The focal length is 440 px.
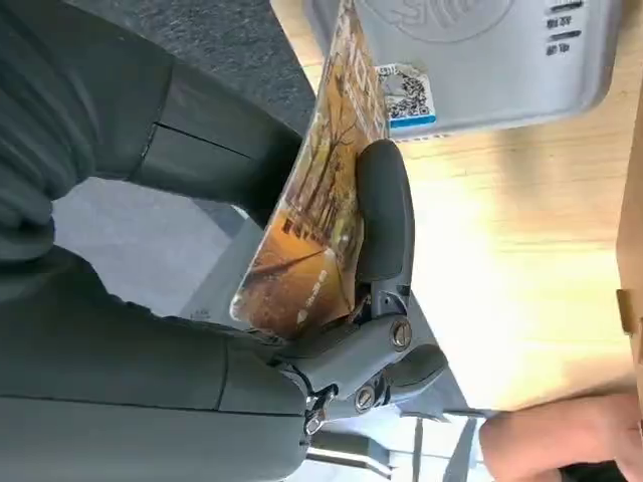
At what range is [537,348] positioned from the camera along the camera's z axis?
1.109 feet

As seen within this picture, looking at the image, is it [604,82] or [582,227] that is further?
[582,227]

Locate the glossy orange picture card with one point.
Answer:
(315,217)

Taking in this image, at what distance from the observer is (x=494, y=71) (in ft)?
0.425

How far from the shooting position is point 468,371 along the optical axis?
405 mm

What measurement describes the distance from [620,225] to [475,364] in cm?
22.0

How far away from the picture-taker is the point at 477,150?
0.195 meters

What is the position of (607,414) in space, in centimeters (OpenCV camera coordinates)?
(26.2, 16.0, 37.6)

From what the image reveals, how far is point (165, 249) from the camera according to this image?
2034 millimetres

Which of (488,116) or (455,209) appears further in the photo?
(455,209)

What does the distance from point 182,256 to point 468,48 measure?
2.045m

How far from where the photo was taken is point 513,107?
0.136 meters

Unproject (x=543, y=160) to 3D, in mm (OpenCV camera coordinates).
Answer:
(101, -37, 190)

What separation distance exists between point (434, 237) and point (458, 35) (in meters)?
0.144

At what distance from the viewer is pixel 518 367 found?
37.4cm

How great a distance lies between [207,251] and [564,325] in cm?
176.7

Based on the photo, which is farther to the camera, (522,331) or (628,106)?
(522,331)

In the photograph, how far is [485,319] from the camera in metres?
0.319
